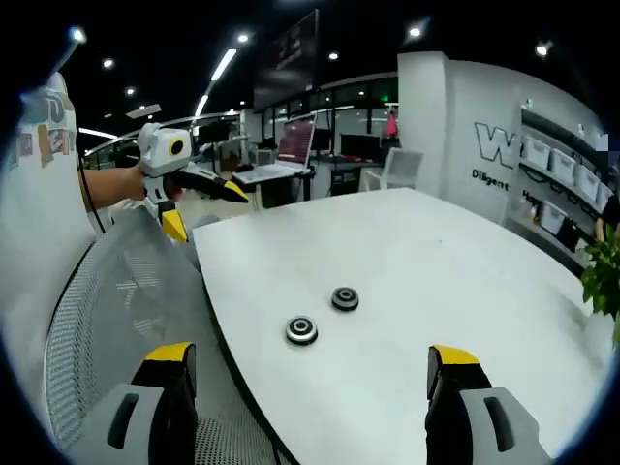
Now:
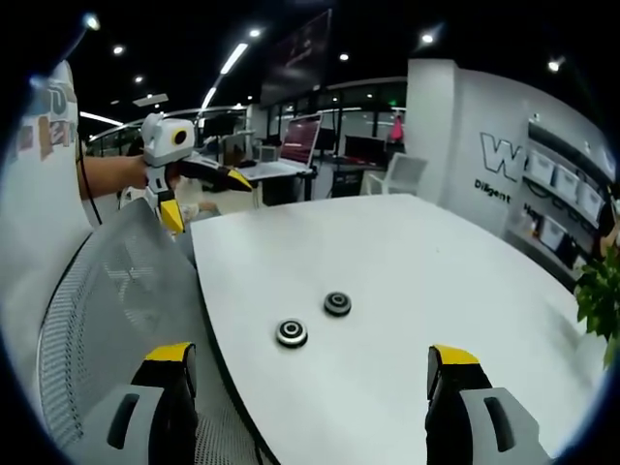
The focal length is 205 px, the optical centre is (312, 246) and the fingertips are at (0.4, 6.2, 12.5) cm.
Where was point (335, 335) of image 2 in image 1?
[344, 331]
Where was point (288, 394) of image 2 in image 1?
[301, 392]
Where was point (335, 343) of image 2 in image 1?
[345, 339]
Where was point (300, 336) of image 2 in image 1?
[310, 333]
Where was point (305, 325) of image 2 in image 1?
[315, 322]
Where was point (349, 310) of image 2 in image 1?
[357, 304]
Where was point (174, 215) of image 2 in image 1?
[177, 225]
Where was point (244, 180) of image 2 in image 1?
[241, 190]
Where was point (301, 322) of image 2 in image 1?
[310, 318]
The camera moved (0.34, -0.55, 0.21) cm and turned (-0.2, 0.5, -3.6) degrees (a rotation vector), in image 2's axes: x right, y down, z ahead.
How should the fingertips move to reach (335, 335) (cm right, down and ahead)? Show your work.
Match in image 1: (344, 331)
Lens distortion: small
Corrected for the turn = (344, 331) rotated by (0.2, -0.5, 3.6) degrees = (337, 332)
Shift in y = 332 - 335 = -3 px, too small to triangulate
Estimated depth: about 27.3 cm
Right of the camera: about 3.3 cm
Down from the camera: about 12.8 cm
Offset = (right, down, depth) - fingertips = (3.3, 12.8, 27.3) - (0.4, 6.2, 12.5) = (2.9, 6.6, 14.8) cm
Would the fingertips close on that exact spot? no
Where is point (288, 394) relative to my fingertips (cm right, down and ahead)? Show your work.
Match in image 1: (301, 392)
Lens distortion: too large to triangulate
Estimated depth: about 19.0 cm
Right of the camera: about -2.8 cm
Down from the camera: about 17.1 cm
Offset = (right, down, depth) - fingertips = (-2.8, 17.1, 19.0) - (0.4, 6.2, 12.5) = (-3.2, 10.9, 6.5) cm
Would the fingertips close on that exact spot? no
